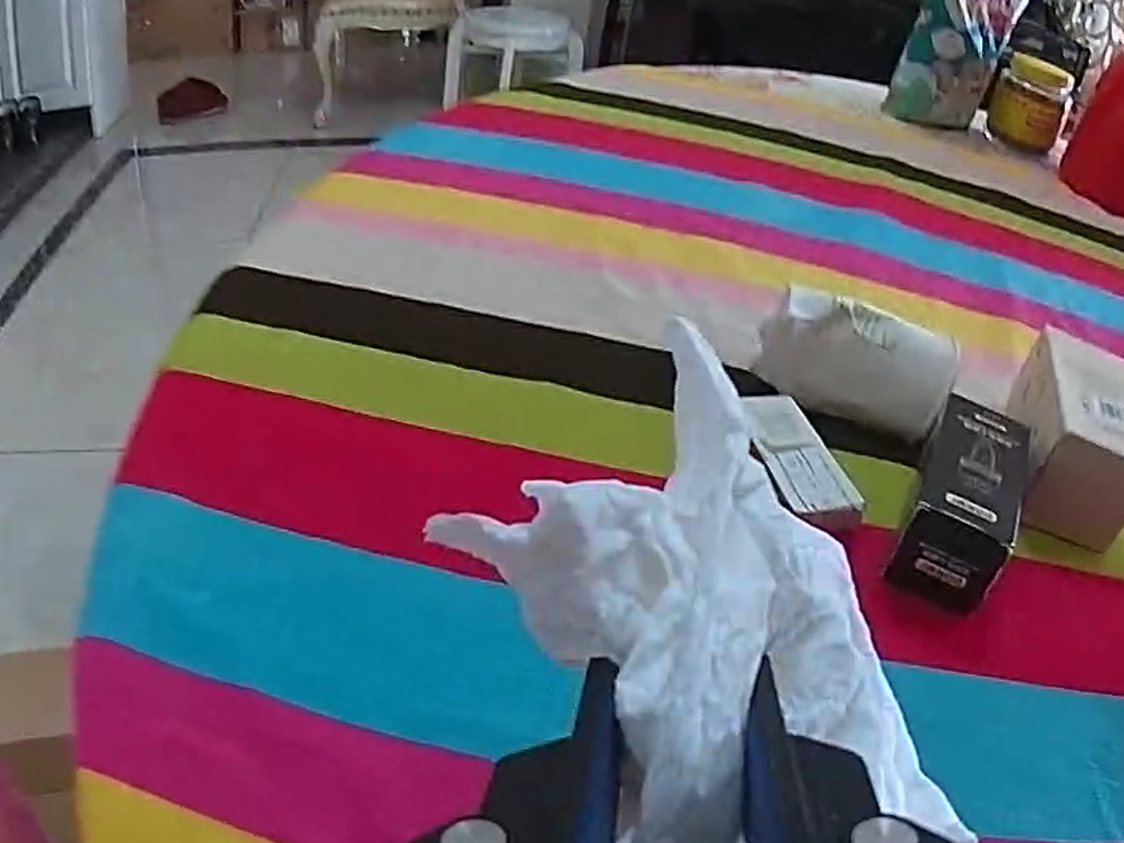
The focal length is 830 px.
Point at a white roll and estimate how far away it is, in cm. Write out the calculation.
Position in the image: (859, 360)
Opposite edges: (833, 416), (876, 309)
Size in pixels = √((876 − 833)² + (416 − 309)²) = 115 px
Physical size ≈ 5.1 cm
Distance = focal length × physical size / size in pixels = 830 × 5.1 / 115 = 36.8 cm
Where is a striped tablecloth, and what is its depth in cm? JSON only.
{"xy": [364, 541], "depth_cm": 26.5}
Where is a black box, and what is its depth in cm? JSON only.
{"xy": [960, 494], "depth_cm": 28.2}
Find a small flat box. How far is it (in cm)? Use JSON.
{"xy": [799, 467], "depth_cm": 31.3}
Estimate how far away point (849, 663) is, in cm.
14.3
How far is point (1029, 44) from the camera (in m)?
2.292
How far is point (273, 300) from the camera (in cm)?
35.7
